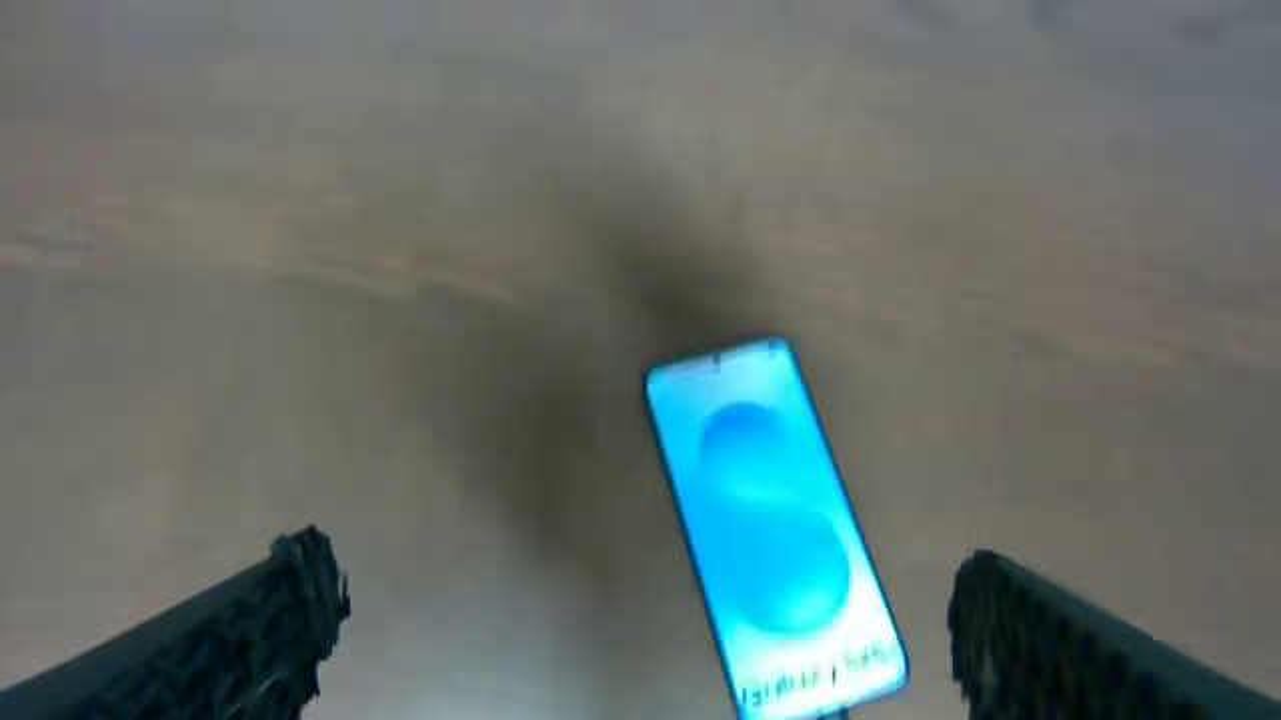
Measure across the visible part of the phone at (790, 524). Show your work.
Actual span ≈ 7.3 cm
Opposite edges: (692, 557), (850, 505)
Apparent span = √((850 − 692)² + (557 − 505)²) = 166 px
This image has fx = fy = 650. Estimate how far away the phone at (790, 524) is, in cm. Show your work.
Distance from the camera = focal length × actual span ÷ apparent span = 650 × 7.3 ÷ 166 = 28.6 cm
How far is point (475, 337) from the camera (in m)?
0.314
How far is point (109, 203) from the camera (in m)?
0.328
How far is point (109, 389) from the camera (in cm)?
29.3
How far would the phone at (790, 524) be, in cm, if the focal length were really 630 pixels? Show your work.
Distance from the camera = focal length × actual span ÷ apparent span = 630 × 7.3 ÷ 166 = 27.7 cm
